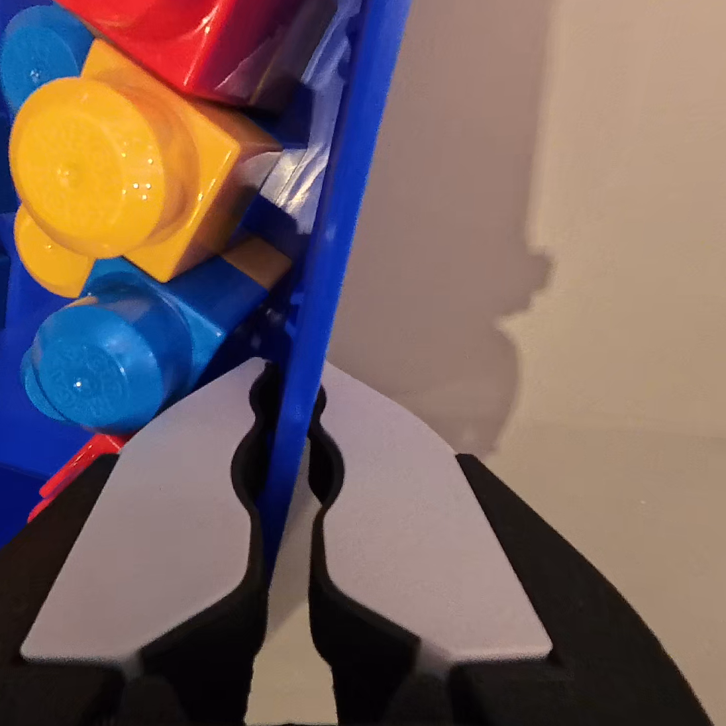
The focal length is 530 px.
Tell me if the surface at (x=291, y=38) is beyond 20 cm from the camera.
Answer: no
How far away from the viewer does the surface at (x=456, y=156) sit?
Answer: approximately 16.7 cm
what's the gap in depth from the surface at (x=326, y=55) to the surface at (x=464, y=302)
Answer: approximately 3.1 cm
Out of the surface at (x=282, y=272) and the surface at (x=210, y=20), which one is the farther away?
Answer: the surface at (x=282, y=272)
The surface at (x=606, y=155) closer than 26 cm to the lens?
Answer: yes
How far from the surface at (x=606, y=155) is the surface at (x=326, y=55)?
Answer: approximately 8.3 cm
